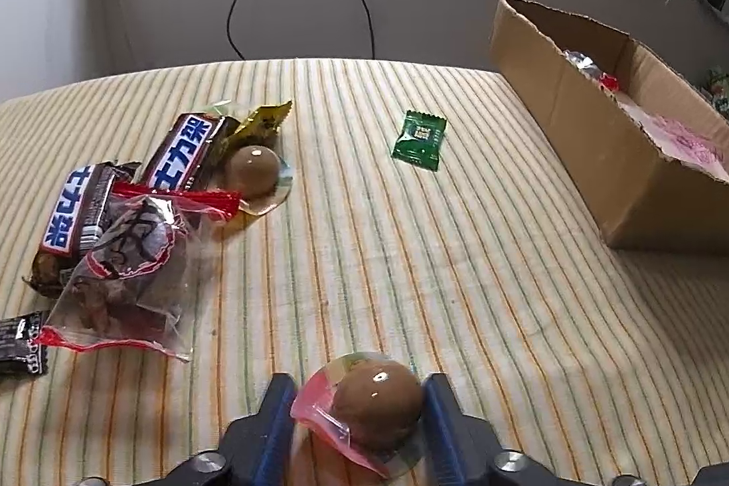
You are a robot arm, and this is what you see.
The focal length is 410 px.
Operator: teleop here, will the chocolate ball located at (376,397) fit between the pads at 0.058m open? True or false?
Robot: True
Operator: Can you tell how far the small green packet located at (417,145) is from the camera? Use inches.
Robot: 8.2in
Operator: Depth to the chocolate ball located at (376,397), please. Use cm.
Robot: 10.9cm
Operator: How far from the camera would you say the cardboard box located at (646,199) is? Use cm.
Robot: 16.2cm
